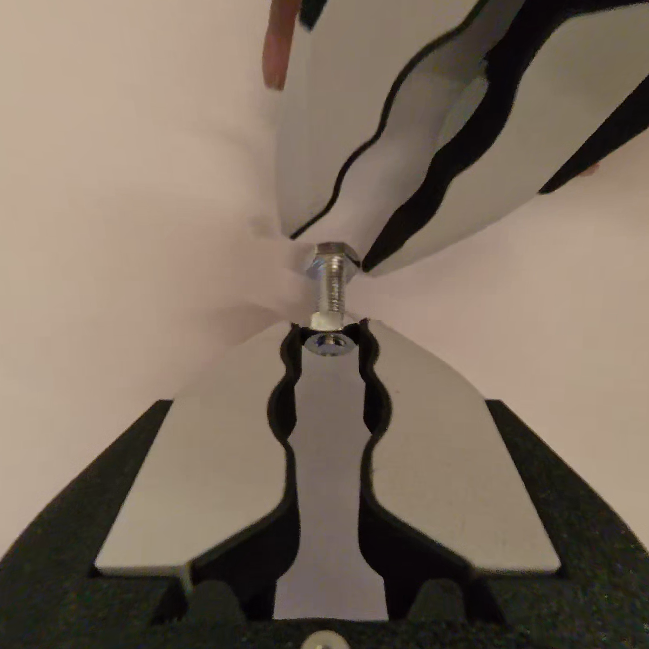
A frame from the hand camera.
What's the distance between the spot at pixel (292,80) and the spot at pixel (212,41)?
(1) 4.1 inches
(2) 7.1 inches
1
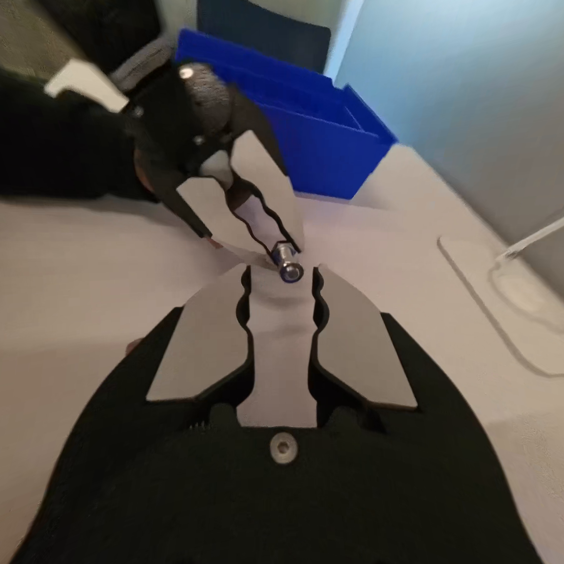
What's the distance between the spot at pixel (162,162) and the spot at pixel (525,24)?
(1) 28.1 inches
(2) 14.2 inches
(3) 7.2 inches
1
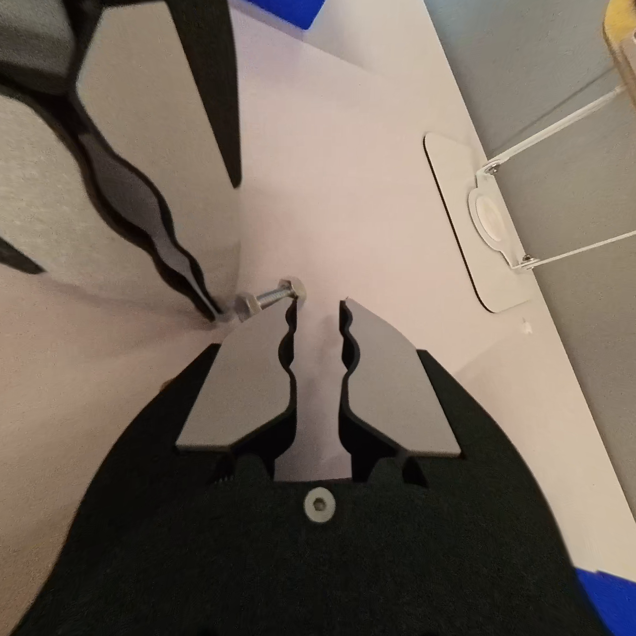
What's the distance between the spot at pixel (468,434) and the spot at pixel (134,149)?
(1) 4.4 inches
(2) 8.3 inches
1
